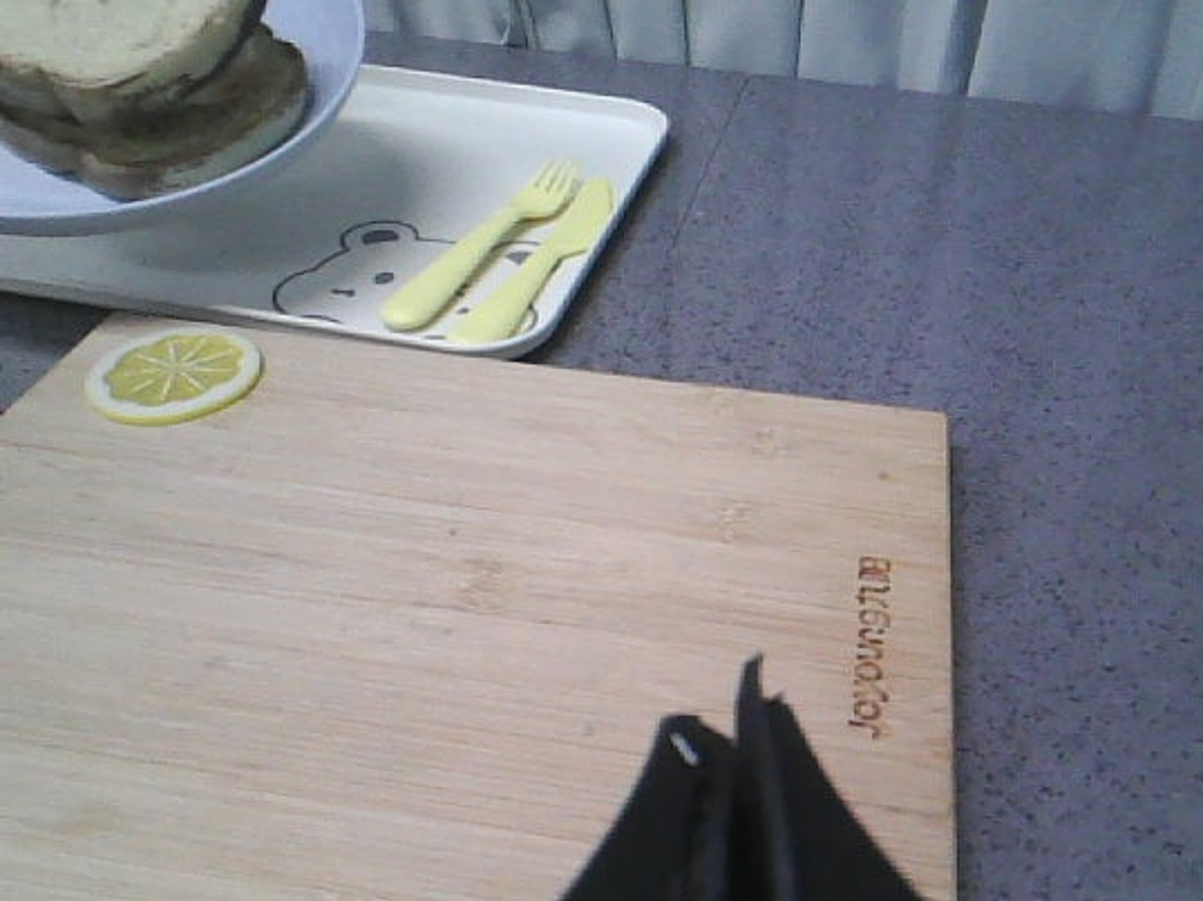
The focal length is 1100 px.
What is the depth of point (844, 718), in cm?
30.2
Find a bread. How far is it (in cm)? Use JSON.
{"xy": [247, 110], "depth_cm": 45.1}
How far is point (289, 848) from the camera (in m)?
0.268
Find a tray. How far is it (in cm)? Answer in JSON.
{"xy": [425, 150], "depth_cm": 59.6}
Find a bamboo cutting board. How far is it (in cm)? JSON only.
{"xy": [349, 636], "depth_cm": 31.9}
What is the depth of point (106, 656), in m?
0.310
